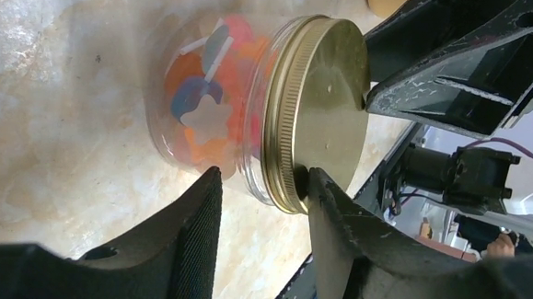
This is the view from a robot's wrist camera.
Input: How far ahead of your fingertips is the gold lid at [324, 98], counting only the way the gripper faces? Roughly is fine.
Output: 3 cm.
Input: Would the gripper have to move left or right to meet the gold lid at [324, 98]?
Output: Right.
